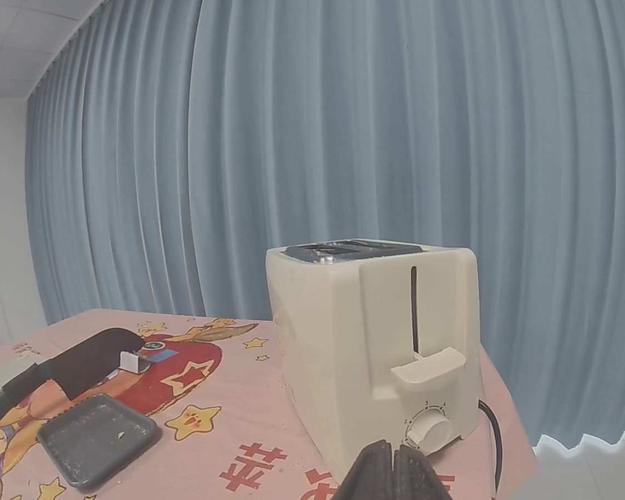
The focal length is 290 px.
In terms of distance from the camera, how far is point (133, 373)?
40.4 centimetres

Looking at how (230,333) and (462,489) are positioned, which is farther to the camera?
(230,333)

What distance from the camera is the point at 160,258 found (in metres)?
1.485

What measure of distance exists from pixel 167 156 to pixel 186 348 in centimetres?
115.6

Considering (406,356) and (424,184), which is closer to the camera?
(406,356)

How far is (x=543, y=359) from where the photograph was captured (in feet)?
2.403

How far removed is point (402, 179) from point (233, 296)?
2.829 feet

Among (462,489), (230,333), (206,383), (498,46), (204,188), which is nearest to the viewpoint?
(462,489)

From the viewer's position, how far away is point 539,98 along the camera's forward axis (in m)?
0.671

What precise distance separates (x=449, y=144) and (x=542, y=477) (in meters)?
1.225

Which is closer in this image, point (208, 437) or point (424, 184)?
point (208, 437)

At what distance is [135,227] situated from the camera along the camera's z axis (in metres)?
1.565

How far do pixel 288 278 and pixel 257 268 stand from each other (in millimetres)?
1035

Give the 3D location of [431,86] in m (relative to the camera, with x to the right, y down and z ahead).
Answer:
(0.337, -0.528, 0.805)

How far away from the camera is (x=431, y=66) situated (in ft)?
2.605

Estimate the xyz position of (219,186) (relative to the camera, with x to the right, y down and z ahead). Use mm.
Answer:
(-398, -272, 1257)

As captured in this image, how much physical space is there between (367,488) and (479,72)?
3.507 ft

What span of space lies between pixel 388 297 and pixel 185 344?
454 mm

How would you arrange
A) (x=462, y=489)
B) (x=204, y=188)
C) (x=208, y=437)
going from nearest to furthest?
1. (x=462, y=489)
2. (x=208, y=437)
3. (x=204, y=188)

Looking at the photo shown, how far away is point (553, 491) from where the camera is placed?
1.708ft

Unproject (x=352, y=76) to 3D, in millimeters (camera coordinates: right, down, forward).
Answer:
(105, -599, 934)

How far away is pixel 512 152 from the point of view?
0.726 meters

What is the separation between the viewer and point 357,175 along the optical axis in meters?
0.953
